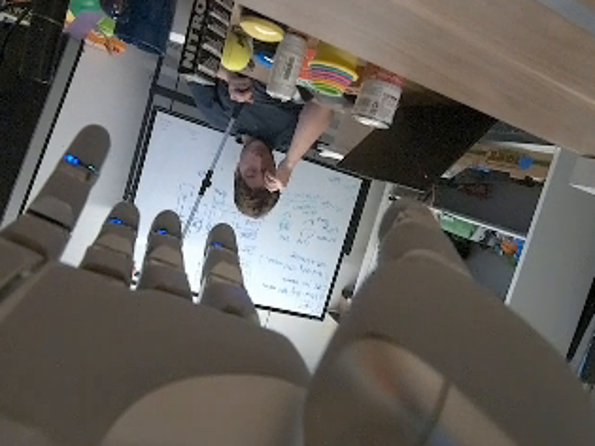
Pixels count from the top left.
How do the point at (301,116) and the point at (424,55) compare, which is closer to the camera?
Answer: point at (424,55)
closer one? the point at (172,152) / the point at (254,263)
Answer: point at (172,152)
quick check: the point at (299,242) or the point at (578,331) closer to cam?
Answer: point at (578,331)
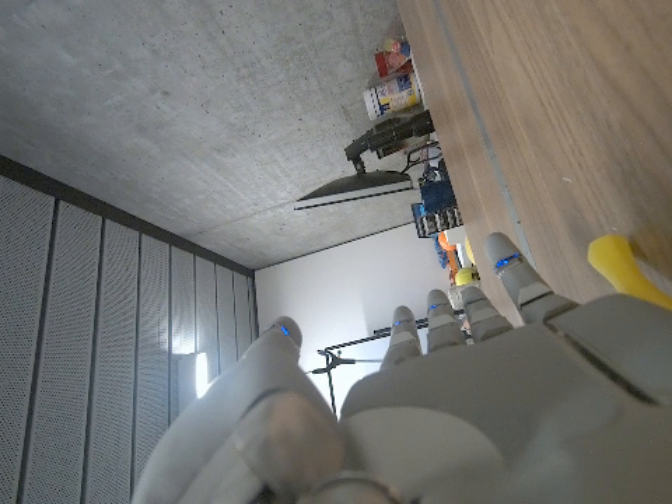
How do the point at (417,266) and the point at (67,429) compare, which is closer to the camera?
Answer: point at (67,429)
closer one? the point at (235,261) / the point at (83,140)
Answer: point at (83,140)
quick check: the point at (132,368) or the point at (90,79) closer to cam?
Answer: point at (90,79)
